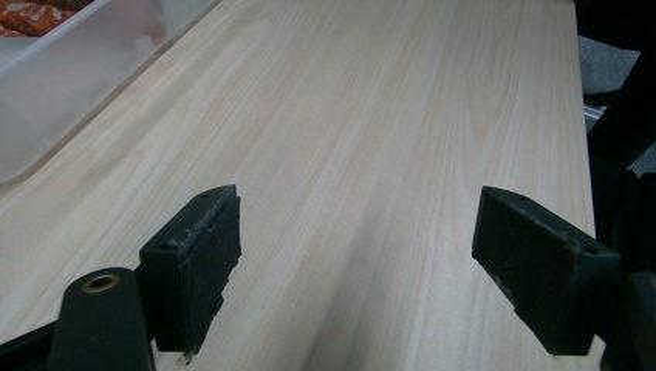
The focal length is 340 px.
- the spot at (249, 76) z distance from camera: 21cm
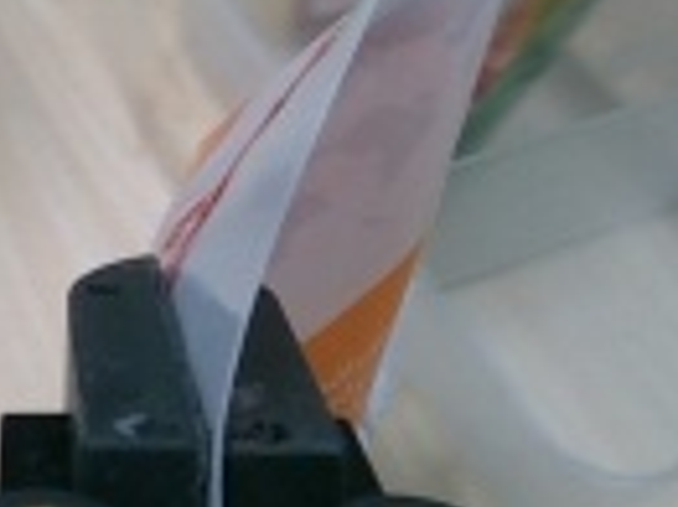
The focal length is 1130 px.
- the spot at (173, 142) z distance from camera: 36cm
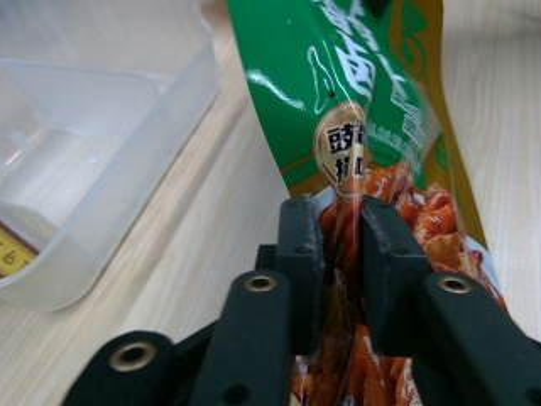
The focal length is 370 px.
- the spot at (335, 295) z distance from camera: 9cm
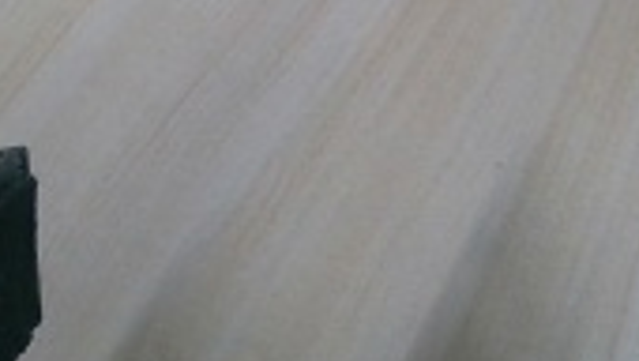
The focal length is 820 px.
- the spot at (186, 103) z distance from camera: 14cm
